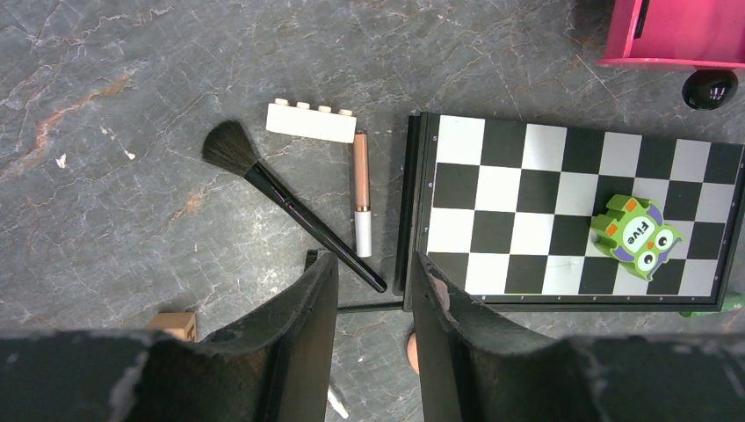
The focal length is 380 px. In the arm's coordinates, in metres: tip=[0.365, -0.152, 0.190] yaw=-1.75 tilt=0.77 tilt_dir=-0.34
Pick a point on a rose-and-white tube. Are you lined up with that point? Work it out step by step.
Rose-and-white tube: at (360, 202)
Where the gripper would land if lowered straight down: (343, 207)
Offset right in the image ≈ 0.012 m
Offset up in the image ≈ 0.005 m
Image right, in the arm's axes = (cos(yaw), sin(yaw)) = (cos(-1.75), sin(-1.75)) = (-0.178, -0.984)
Image up, in the arm's axes = (-sin(yaw), cos(yaw)) = (0.984, -0.178)
Move = offset right * image right + offset up * image up = 0.012 * (-0.178, -0.984) + 0.005 * (0.984, -0.178) = (0.003, -0.013) m
Goal = tip + move = (0.365, -0.152) + (0.003, -0.013) = (0.368, -0.165) m
Distance to move = sqrt(0.003^2 + (-0.013)^2) = 0.013 m
Lined up (within 0.02 m)? 0.013 < 0.02, so yes
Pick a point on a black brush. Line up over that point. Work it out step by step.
Black brush: at (291, 202)
Where the gripper would land if lowered straight down: (343, 207)
Offset right in the image ≈ -0.043 m
Offset up in the image ≈ 0.006 m
Image right, in the arm's axes = (cos(yaw), sin(yaw)) = (cos(-1.75), sin(-1.75)) = (-0.178, -0.984)
Image up, in the arm's axes = (-sin(yaw), cos(yaw)) = (0.984, -0.178)
Move = offset right * image right + offset up * image up = -0.043 * (-0.178, -0.984) + 0.006 * (0.984, -0.178) = (0.014, 0.041) m
Goal = tip + move = (0.365, -0.152) + (0.014, 0.041) = (0.379, -0.111) m
Distance to move = sqrt(0.014^2 + 0.041^2) = 0.043 m
Lined up before the move (within 0.02 m)? 0.043 >= 0.02, so no
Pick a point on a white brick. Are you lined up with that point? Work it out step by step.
White brick: at (310, 120)
Where the gripper would land if lowered straight down: (343, 207)
Offset right in the image ≈ -0.026 m
Offset up in the image ≈ 0.069 m
Image right, in the arm's axes = (cos(yaw), sin(yaw)) = (cos(-1.75), sin(-1.75)) = (-0.178, -0.984)
Image up, in the arm's axes = (-sin(yaw), cos(yaw)) = (0.984, -0.178)
Move = offset right * image right + offset up * image up = -0.026 * (-0.178, -0.984) + 0.069 * (0.984, -0.178) = (0.073, 0.013) m
Goal = tip + move = (0.365, -0.152) + (0.073, 0.013) = (0.438, -0.139) m
Distance to move = sqrt(0.073^2 + 0.013^2) = 0.074 m
Lined up (within 0.02 m)? 0.074 >= 0.02, so no
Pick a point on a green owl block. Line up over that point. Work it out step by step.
Green owl block: at (634, 236)
Where the gripper would land if lowered straight down: (343, 207)
Offset right in the image ≈ 0.234 m
Offset up in the image ≈ -0.024 m
Image right, in the arm's axes = (cos(yaw), sin(yaw)) = (cos(-1.75), sin(-1.75)) = (-0.178, -0.984)
Image up, in the arm's axes = (-sin(yaw), cos(yaw)) = (0.984, -0.178)
Move = offset right * image right + offset up * image up = 0.234 * (-0.178, -0.984) + (-0.024) * (0.984, -0.178) = (-0.065, -0.226) m
Goal = tip + move = (0.365, -0.152) + (-0.065, -0.226) = (0.300, -0.378) m
Distance to move = sqrt((-0.065)^2 + (-0.226)^2) = 0.235 m
Lined up before the move (within 0.02 m)? 0.235 >= 0.02, so no
